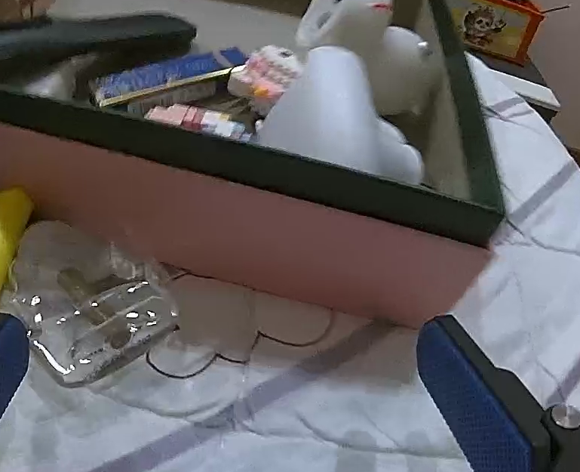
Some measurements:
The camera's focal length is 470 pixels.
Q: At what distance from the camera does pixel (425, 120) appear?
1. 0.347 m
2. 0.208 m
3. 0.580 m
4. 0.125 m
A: 2.
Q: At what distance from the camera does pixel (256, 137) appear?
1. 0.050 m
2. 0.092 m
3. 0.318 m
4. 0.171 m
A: 4.
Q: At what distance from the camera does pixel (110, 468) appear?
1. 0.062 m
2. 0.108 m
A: 2.
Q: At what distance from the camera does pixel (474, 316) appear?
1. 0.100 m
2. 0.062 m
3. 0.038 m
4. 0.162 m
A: 4.
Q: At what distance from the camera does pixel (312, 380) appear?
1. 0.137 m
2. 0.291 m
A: 1.
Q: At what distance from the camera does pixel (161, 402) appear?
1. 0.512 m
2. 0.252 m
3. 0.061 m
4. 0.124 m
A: 4.
